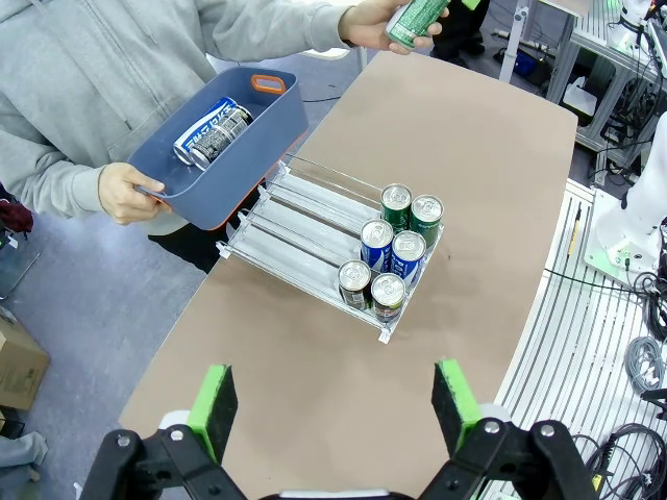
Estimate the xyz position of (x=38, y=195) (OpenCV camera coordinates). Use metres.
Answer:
(-0.508, -0.098, 0.492)

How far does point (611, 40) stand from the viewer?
43.64 inches

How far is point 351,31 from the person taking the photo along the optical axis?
50.4cm

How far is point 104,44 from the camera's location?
438mm

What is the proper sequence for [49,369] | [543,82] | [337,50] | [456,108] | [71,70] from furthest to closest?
[543,82] > [49,369] > [337,50] > [456,108] > [71,70]

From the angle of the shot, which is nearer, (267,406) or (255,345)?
(267,406)

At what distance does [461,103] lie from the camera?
86.5cm

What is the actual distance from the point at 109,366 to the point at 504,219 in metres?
1.805

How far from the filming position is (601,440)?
0.613 m

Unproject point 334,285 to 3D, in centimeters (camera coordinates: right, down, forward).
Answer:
(-0.3, 6.1, 69.3)

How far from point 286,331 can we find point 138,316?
53.14 inches

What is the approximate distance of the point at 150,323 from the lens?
1.651 metres

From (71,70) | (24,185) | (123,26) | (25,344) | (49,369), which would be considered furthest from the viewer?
(49,369)

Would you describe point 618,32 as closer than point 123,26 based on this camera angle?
No

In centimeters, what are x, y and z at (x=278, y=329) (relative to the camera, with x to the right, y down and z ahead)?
(-10.4, 14.1, 67.4)

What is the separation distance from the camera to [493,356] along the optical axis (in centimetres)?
61.1

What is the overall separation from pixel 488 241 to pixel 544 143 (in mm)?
334

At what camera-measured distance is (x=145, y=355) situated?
5.187 ft

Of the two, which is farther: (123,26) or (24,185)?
(24,185)

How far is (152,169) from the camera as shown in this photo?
56.6cm

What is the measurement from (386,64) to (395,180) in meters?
0.417

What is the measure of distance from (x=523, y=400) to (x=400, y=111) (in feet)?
2.377

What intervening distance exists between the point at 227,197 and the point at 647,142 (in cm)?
224.5
